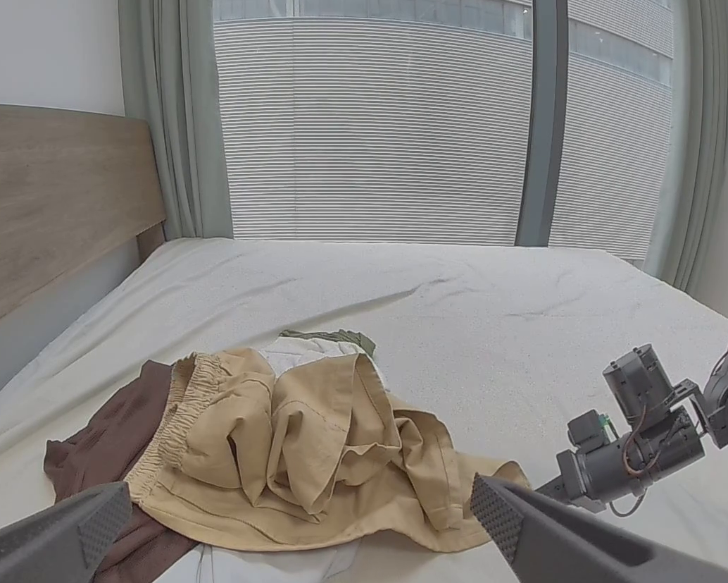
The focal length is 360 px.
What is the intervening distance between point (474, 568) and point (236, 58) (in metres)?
1.62

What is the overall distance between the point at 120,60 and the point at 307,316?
118.4 cm

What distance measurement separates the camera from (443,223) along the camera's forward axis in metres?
1.64

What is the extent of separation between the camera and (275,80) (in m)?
1.30

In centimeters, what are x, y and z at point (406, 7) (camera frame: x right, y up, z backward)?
(21.7, 114.5, -128.2)

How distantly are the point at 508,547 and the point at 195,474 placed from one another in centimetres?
30.6

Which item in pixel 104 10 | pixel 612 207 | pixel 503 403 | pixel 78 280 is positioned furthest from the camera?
pixel 612 207

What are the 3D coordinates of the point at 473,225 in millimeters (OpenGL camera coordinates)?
(506, 302, -1669)

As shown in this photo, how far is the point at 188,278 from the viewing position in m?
0.92

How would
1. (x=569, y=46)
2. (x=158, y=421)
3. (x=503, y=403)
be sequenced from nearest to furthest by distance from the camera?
(x=158, y=421) → (x=503, y=403) → (x=569, y=46)

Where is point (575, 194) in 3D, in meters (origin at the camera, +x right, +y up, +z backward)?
(0.986, 0.439, -1.585)

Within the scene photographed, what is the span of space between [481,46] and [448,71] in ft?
0.66

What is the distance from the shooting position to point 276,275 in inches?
39.13

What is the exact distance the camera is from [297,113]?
1357 millimetres

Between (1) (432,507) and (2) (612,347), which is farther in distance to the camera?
(2) (612,347)

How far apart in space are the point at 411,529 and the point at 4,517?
0.44 metres

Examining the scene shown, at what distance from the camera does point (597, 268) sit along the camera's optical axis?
132.6 cm

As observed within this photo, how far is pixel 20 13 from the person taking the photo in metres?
0.47

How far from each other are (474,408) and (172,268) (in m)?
0.89

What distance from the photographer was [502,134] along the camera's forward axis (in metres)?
1.55

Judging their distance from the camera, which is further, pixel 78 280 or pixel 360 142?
pixel 360 142

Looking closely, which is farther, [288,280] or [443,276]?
[443,276]

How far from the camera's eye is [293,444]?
312mm
